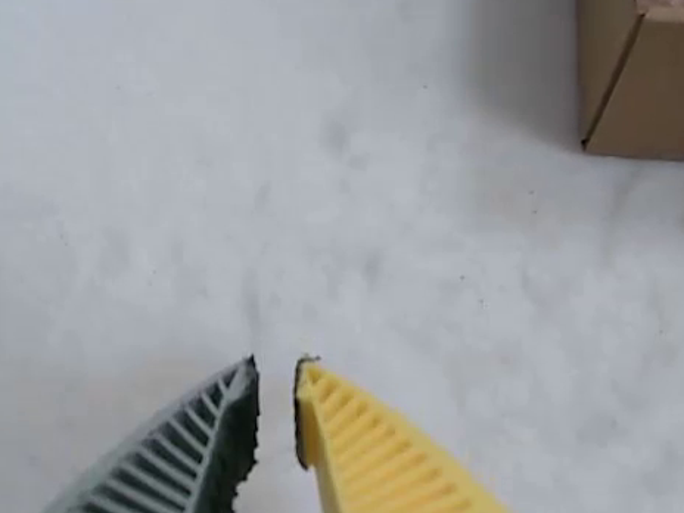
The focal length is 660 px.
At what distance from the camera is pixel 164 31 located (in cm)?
24.1

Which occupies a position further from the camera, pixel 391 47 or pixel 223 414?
pixel 391 47

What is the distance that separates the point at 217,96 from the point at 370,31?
0.193 ft

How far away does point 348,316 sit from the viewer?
18.6 centimetres

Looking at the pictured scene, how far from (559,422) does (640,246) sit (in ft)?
0.188

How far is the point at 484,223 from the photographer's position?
0.649 feet

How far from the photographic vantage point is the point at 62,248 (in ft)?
0.657

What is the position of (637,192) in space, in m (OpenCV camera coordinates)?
(0.086, -0.019, 0.201)

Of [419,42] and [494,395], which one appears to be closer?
[494,395]

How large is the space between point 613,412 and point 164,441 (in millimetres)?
118

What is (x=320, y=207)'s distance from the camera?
203 millimetres

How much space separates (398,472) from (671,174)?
0.477 ft

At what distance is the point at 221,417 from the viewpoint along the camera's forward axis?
0.110 m

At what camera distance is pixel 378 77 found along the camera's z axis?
0.226 m

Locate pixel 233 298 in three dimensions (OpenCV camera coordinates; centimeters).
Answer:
(-3.1, 1.2, 18.9)

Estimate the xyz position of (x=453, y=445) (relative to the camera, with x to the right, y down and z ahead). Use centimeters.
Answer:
(2.8, 4.7, 16.9)

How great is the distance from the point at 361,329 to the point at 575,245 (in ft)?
0.216

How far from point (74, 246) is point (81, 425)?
56 mm

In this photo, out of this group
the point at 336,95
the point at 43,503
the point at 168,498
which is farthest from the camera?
the point at 336,95

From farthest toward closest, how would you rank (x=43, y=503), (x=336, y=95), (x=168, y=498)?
1. (x=336, y=95)
2. (x=43, y=503)
3. (x=168, y=498)

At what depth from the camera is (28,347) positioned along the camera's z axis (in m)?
0.185

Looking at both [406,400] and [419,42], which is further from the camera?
[419,42]

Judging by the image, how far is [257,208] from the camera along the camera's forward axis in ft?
0.668
